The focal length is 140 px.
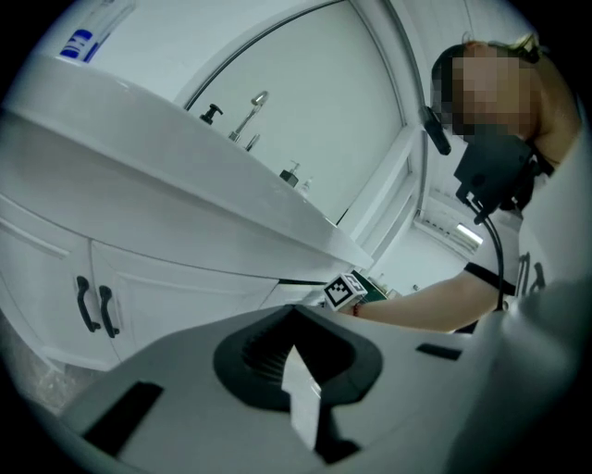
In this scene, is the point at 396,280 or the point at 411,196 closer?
the point at 411,196

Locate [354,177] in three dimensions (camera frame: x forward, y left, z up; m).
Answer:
(1.279, -0.603, 0.597)

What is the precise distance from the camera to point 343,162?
3.590ft

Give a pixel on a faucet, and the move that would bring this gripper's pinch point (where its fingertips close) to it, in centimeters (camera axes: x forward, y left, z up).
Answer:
(252, 113), offset (25.6, 14.8, 46.6)

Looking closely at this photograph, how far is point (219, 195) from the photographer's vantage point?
0.097 metres

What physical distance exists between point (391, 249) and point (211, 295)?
12.346 feet

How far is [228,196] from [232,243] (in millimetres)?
78

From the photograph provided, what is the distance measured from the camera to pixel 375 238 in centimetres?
212.0

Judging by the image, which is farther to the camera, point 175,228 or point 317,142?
point 317,142

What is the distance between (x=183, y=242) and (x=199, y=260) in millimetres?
33

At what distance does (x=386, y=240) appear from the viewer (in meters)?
2.634

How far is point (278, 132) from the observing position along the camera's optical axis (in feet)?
2.278

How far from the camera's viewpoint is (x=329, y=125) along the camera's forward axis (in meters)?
0.824

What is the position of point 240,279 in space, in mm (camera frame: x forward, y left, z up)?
(207, 85, -67)

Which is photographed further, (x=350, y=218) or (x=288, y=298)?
(x=350, y=218)

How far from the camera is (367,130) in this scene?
1.027 m

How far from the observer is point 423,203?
254.6 cm

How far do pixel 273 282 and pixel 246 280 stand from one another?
5.9cm
